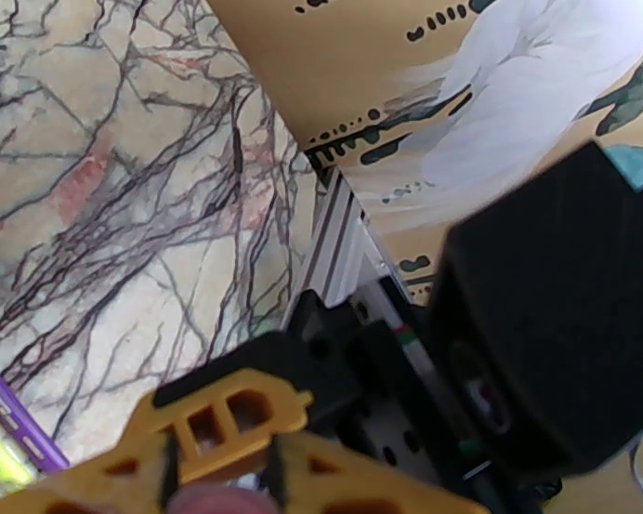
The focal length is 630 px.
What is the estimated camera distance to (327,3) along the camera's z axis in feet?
2.068

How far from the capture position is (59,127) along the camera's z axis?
36.3cm

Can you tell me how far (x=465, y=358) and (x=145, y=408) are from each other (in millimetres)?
87

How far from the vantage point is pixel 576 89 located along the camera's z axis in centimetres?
64.9

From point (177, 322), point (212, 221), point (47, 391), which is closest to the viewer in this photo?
point (47, 391)

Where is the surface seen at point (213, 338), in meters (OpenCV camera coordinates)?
(-0.077, 0.060, 0.446)

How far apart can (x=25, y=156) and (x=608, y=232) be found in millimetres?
335

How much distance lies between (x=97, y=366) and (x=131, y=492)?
291 millimetres

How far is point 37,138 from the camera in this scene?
1.130 ft

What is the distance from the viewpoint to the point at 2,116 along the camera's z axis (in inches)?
12.67

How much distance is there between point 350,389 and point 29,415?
0.202 metres

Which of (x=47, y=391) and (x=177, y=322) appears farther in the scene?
(x=177, y=322)

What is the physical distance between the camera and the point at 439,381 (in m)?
0.149

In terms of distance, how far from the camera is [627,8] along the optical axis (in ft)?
1.902

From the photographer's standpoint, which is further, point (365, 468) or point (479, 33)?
point (479, 33)

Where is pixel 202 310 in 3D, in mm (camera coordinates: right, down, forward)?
(-85, 40, 443)

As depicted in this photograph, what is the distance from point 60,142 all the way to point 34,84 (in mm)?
42

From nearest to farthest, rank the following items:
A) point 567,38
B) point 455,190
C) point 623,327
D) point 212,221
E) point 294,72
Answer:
point 623,327
point 212,221
point 567,38
point 294,72
point 455,190

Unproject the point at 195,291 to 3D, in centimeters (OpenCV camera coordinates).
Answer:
(-9.0, 2.6, 44.4)

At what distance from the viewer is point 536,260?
82mm

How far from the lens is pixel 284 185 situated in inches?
24.08

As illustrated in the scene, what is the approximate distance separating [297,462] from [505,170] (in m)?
0.692

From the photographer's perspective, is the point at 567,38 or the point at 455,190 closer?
the point at 567,38
